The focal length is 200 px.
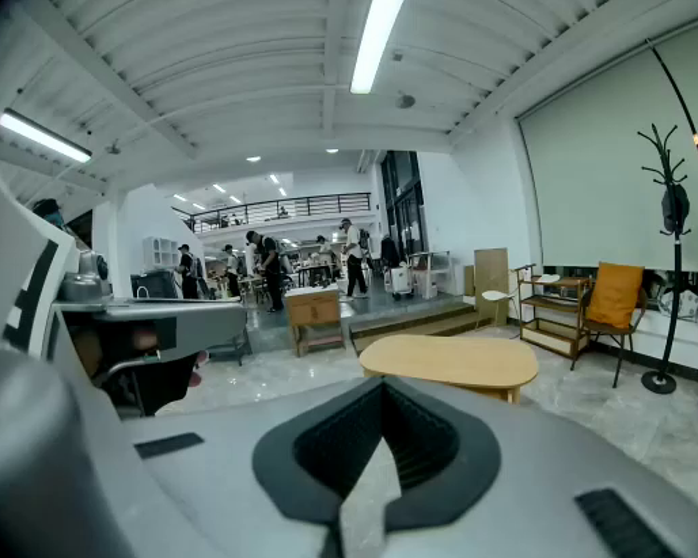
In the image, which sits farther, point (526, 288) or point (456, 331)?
point (456, 331)

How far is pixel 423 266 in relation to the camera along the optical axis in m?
3.569

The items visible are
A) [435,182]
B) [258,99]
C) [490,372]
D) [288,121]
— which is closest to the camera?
[490,372]

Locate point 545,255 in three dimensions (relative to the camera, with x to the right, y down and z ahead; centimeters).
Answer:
(222.4, -25.6, 170.0)

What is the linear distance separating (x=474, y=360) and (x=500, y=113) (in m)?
2.840

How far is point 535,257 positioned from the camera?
1.744 m

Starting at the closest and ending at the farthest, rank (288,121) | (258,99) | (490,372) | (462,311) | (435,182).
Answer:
(490,372) → (258,99) → (288,121) → (462,311) → (435,182)

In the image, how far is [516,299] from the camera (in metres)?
1.993

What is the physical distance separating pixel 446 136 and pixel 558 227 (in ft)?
7.380

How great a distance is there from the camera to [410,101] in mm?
1531

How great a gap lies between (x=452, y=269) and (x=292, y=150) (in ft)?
9.849

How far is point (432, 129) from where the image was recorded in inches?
102.33

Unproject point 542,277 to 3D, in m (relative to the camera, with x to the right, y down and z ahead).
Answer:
(1.861, 0.000, 1.465)

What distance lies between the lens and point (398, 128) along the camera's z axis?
255.8cm

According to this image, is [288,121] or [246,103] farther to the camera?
[288,121]

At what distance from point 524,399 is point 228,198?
240.51 inches

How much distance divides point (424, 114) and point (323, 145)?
1454 millimetres

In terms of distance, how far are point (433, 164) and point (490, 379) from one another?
3887 millimetres

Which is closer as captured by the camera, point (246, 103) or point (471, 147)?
point (246, 103)

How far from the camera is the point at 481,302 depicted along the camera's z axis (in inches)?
101.96

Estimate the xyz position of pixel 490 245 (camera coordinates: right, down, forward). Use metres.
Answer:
(1.915, -0.461, 2.353)

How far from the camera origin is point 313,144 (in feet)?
8.071

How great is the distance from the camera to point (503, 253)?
2144 mm
